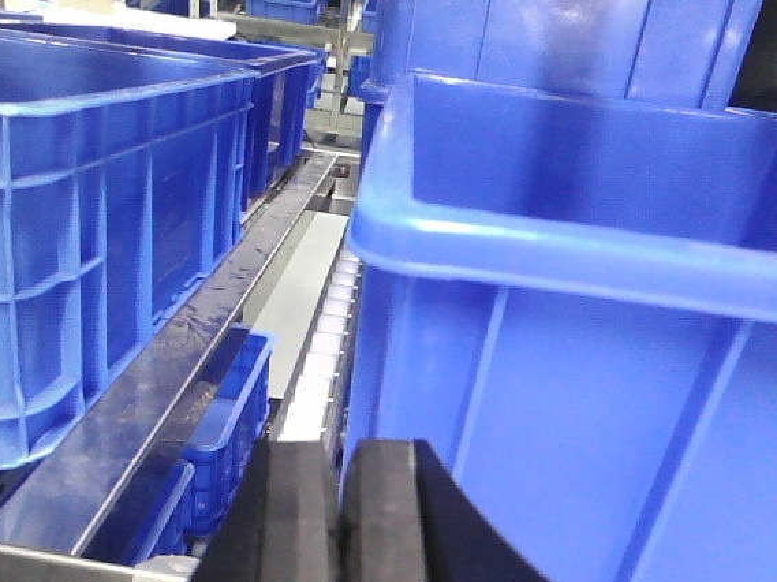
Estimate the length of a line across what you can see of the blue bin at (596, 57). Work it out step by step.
Physical size ≈ 31.5 cm
Edges: (374, 57), (742, 57)
Size in the image = 742 − 374 = 368 px
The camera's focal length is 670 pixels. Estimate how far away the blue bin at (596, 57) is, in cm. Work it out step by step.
Depth = focal length × physical size ÷ size in the image = 670 × 31.5 ÷ 368 = 57.4 cm
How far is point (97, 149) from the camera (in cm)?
31.7
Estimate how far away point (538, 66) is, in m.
0.614
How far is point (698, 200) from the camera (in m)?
0.607
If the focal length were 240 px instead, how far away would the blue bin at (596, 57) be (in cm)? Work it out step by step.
Depth = focal length × physical size ÷ size in the image = 240 × 31.5 ÷ 368 = 20.5 cm
